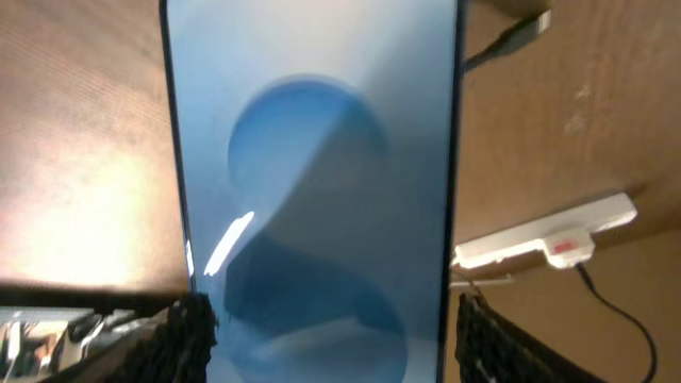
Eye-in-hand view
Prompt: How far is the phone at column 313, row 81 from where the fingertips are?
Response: 2.5 in

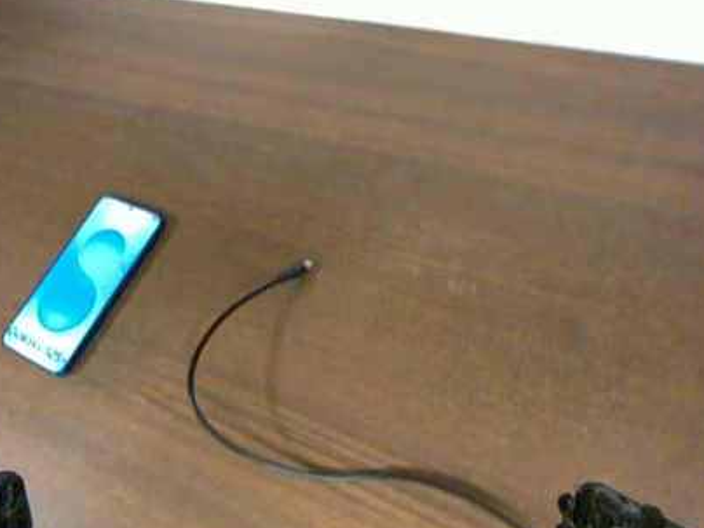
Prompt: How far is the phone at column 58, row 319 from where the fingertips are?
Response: 16.8 in

